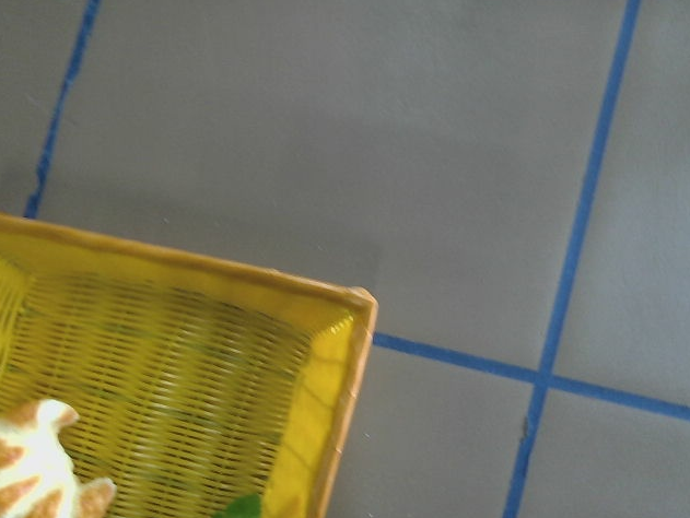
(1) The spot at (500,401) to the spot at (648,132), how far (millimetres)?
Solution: approximately 227 millimeters
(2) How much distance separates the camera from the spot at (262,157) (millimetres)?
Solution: approximately 383 millimeters
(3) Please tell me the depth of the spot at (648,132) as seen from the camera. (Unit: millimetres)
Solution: approximately 373 millimeters
